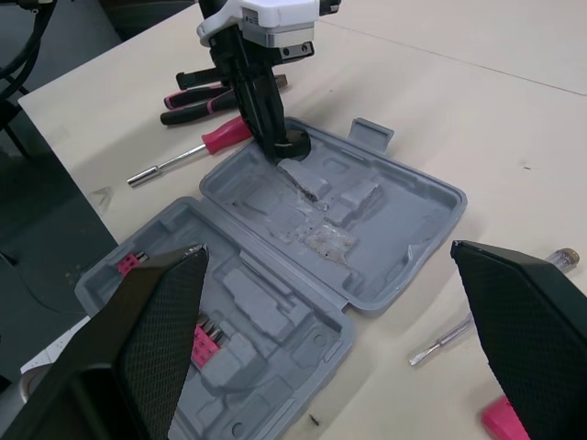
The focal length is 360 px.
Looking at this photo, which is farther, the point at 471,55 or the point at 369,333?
the point at 471,55

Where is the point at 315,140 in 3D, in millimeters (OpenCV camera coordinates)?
(19, -78, 349)

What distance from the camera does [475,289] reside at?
9.0 cm

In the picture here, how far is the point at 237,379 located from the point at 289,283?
0.070 m

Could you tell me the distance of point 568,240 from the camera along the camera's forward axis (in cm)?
24.6

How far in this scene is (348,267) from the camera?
10.25 inches

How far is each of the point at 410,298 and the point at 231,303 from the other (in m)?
0.126

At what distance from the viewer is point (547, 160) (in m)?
0.290

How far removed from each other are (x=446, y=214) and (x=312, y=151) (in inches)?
5.39

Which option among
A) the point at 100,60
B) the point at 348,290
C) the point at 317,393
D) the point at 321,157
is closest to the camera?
the point at 317,393

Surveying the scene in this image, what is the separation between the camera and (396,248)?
0.262 meters

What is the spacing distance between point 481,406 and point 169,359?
19.7 centimetres

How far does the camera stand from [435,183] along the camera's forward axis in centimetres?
27.8

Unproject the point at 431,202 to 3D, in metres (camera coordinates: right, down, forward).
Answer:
(0.106, -0.014, 0.279)

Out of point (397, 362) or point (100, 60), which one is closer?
point (397, 362)

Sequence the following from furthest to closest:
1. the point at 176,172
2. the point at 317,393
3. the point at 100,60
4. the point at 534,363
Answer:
the point at 100,60, the point at 176,172, the point at 317,393, the point at 534,363

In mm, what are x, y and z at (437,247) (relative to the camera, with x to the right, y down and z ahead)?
(101, 19, 254)

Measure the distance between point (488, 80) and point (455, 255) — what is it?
34.7 centimetres

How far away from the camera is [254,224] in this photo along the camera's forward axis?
29.8 cm

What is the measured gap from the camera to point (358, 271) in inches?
10.11

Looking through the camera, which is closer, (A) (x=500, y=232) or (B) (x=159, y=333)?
(B) (x=159, y=333)

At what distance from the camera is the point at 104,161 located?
42.0cm

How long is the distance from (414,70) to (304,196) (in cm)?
22.0
